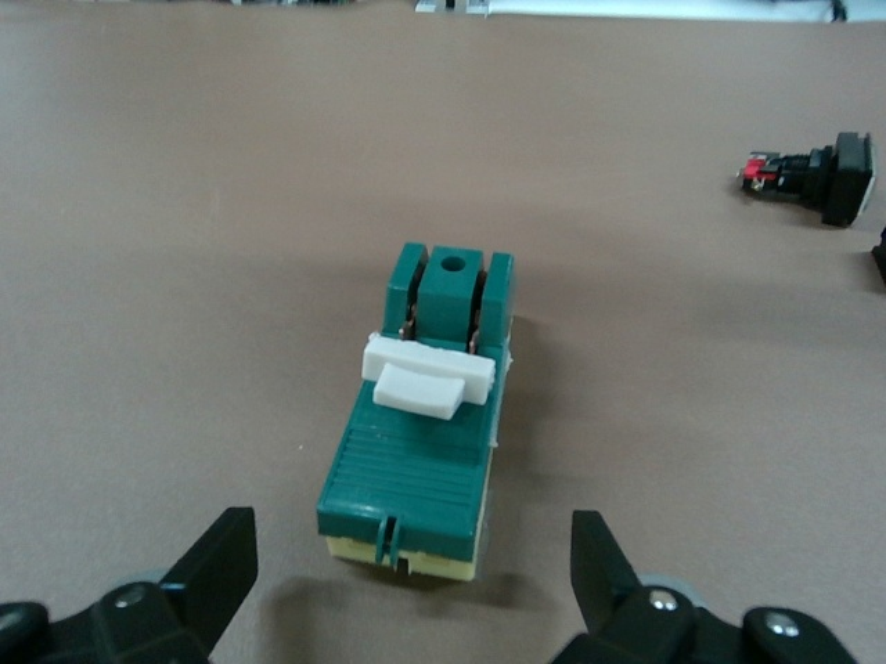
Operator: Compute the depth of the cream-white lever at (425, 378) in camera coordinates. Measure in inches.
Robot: 6.0 in.
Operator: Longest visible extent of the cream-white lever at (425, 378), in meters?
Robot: 0.037 m.
